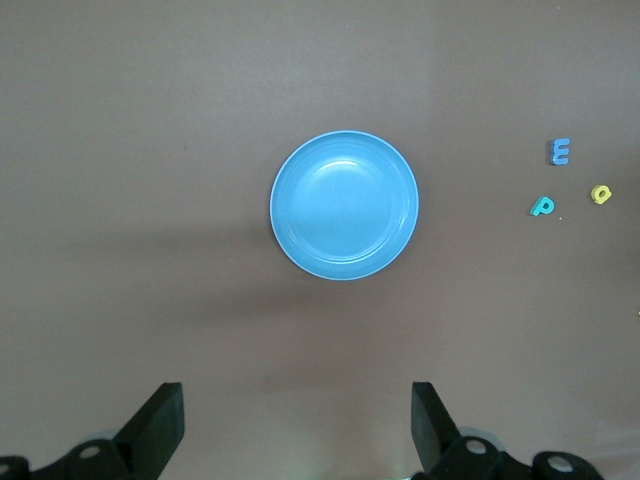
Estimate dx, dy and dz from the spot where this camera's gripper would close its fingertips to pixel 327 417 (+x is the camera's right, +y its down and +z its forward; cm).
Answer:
(1.7, 21.2, 44.6)

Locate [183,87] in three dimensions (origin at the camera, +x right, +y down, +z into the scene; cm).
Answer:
(-16.9, -19.0, 46.6)

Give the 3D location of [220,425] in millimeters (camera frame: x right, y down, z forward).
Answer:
(-156, 276, 587)

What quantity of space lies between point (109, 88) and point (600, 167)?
2.237 ft

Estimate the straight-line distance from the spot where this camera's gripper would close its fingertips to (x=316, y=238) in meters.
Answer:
0.373

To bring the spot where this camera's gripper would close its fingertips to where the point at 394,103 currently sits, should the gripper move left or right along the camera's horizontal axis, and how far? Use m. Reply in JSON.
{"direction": "right", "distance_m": 0.104}

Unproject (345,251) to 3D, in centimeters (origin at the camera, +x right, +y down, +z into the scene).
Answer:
(3.1, 1.0, 54.2)

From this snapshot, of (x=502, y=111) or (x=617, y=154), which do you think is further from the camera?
(x=617, y=154)

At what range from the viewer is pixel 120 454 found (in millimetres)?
105

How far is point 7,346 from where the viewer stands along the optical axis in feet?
1.676

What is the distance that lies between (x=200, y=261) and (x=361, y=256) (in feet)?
0.721

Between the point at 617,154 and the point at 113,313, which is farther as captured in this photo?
the point at 617,154

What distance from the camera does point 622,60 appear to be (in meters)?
0.538

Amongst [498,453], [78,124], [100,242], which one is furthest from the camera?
[100,242]

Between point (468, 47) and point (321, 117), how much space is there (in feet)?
0.704

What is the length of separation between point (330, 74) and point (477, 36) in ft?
0.659

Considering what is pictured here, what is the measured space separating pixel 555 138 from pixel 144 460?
62.2 cm

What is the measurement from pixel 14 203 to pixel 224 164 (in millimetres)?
258

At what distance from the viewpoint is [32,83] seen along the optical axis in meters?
0.442

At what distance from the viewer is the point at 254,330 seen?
0.556 meters

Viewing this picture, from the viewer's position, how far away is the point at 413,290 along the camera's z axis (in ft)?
1.896

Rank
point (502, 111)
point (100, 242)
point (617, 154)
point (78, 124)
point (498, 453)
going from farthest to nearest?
point (617, 154) → point (502, 111) → point (100, 242) → point (78, 124) → point (498, 453)

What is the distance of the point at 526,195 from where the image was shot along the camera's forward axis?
1.861ft

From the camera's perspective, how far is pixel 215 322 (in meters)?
0.545

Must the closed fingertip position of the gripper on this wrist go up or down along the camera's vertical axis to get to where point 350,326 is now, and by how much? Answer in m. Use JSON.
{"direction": "down", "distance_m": 0.060}

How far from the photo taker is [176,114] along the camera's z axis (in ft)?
1.550

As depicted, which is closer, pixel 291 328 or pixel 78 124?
pixel 78 124
